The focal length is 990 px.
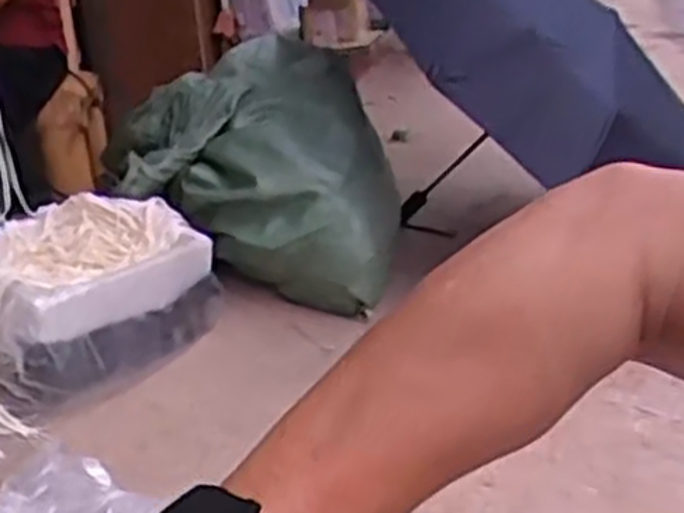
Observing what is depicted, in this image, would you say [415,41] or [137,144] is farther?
[137,144]

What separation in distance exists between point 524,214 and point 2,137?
1310mm

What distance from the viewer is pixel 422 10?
1.438 metres

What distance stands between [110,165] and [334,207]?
46.3cm

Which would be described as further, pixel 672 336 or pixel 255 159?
pixel 255 159

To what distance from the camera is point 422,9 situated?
143.7 centimetres

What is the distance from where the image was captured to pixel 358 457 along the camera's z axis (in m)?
0.306

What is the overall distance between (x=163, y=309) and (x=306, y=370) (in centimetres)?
22.6

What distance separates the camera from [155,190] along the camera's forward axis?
1.589 metres

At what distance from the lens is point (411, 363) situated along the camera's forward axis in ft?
1.008

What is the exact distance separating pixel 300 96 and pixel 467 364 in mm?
1398

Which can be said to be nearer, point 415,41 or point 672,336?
point 672,336

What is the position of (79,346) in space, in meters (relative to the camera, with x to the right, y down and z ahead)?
(-0.347, 0.119, 1.310)

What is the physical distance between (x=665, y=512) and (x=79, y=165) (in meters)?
1.029

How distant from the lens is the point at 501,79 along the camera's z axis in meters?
1.519

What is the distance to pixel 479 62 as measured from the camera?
148.2 centimetres

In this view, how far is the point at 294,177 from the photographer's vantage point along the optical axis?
60.66 inches

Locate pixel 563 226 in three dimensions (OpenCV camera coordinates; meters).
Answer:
(0.074, -0.010, 0.333)

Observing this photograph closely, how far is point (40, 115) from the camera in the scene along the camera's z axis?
5.092ft

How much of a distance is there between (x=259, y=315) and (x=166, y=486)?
15.10 inches

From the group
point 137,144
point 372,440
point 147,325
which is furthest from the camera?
point 137,144

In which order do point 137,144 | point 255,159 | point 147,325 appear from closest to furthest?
point 147,325
point 255,159
point 137,144

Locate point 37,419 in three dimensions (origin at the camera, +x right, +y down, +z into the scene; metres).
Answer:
(-0.398, 0.213, 1.296)
